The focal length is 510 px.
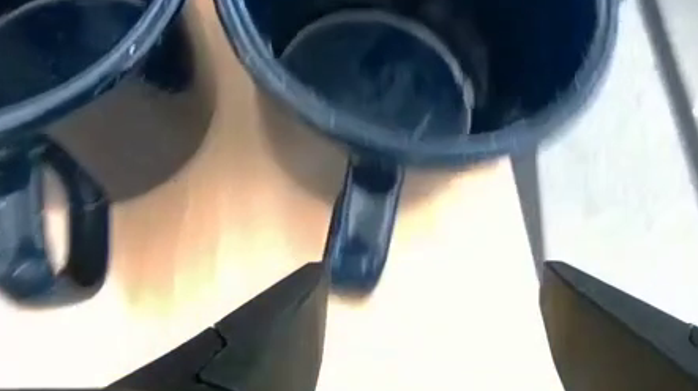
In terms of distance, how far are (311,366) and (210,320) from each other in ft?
0.335

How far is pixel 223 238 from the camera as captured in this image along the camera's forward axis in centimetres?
19.1

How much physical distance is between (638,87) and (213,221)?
1449mm

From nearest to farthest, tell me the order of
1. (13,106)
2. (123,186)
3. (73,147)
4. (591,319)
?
1. (591,319)
2. (13,106)
3. (73,147)
4. (123,186)

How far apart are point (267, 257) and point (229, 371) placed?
130 millimetres

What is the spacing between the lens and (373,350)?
18.7cm

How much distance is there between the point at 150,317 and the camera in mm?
183

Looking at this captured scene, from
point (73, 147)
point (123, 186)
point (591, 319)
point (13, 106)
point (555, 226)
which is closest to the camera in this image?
point (591, 319)

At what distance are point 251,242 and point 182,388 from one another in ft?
0.444

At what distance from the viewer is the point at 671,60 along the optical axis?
4.477 ft

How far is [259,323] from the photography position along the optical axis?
2.97 inches

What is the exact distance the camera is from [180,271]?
18.7 cm

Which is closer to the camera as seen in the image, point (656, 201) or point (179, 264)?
point (179, 264)

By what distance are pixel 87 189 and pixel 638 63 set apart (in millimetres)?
1520

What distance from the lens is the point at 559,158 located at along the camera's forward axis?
1.250 metres

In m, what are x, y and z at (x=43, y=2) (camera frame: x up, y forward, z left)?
(0.072, 0.199, 0.113)

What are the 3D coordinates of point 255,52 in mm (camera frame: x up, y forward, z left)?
(35, 127, 22)

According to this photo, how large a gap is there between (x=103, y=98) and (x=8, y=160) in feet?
0.088

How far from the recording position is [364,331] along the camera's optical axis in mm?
188

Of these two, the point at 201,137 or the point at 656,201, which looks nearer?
the point at 201,137

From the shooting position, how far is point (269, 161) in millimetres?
200

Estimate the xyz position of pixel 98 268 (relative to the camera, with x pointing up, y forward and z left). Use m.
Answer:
(-0.022, 0.157, 0.073)

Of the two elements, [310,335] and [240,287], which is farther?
[240,287]
